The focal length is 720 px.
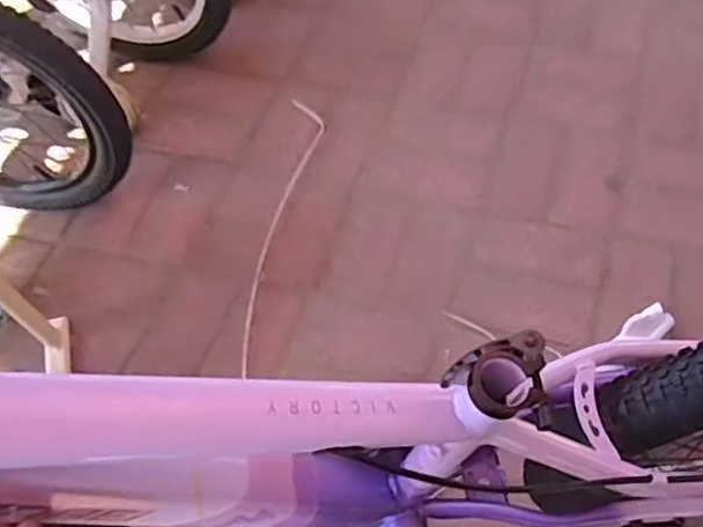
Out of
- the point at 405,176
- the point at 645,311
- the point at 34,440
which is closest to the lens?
the point at 34,440

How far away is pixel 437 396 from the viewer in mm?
427

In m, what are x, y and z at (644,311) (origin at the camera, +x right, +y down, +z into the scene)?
(0.392, 0.064, 0.909)

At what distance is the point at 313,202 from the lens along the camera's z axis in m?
1.123

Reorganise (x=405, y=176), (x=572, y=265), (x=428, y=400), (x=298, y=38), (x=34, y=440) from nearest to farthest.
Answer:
(x=34, y=440) → (x=428, y=400) → (x=572, y=265) → (x=405, y=176) → (x=298, y=38)

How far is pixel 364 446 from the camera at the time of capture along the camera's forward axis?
0.407 meters

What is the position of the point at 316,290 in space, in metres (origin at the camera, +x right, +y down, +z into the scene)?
(-0.043, 0.040, 1.034)

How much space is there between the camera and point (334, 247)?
1071 millimetres

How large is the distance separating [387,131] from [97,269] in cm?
47.3

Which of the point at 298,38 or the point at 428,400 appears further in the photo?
the point at 298,38

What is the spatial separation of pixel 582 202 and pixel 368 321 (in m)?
0.372

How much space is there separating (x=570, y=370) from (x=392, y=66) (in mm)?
902

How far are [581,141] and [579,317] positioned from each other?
12.21 inches

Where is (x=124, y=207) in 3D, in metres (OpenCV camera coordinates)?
(-0.329, -0.081, 1.162)

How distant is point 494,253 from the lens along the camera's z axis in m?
1.029

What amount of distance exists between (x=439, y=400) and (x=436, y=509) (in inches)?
8.15

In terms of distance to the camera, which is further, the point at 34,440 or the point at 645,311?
the point at 645,311

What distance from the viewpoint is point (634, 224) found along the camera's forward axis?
3.385ft

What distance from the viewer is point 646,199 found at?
1.053m

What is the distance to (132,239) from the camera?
111.6 cm

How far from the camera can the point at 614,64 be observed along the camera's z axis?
1188 millimetres

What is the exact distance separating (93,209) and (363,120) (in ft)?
1.409

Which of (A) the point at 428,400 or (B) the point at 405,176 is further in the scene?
(B) the point at 405,176
